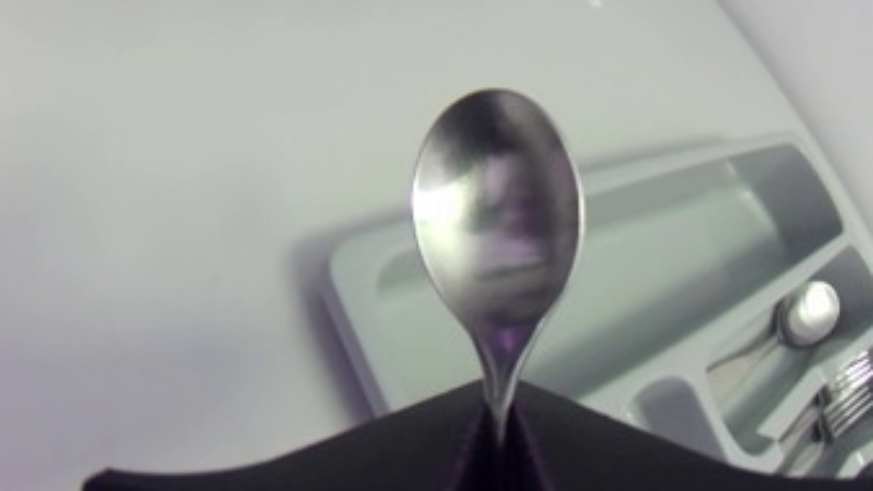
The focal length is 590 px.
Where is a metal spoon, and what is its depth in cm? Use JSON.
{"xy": [497, 202], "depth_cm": 9.2}
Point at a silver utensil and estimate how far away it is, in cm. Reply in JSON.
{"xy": [807, 313], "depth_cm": 35.8}
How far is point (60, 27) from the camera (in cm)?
19.7
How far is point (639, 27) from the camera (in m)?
0.467
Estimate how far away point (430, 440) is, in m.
0.070
